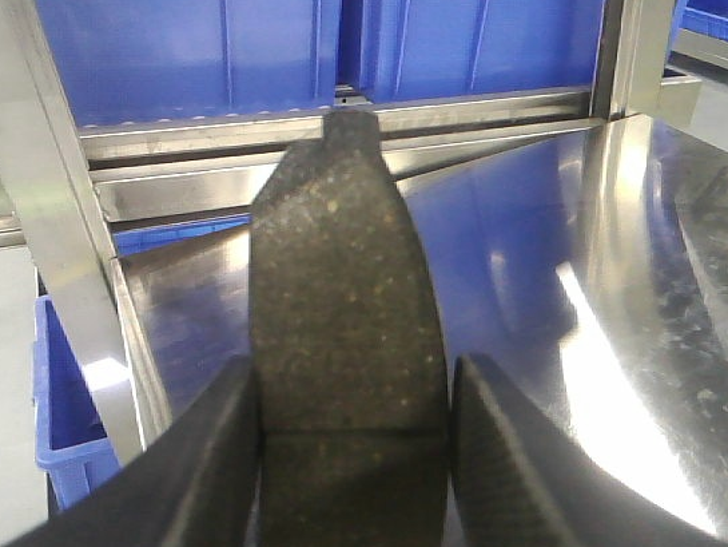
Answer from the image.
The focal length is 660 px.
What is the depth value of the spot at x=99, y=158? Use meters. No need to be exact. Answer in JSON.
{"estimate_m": 0.60}

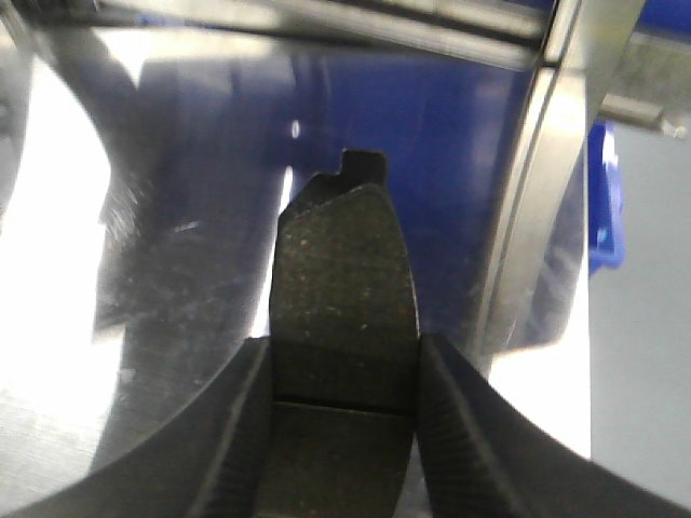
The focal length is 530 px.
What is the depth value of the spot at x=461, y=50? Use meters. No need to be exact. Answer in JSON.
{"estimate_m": 0.54}

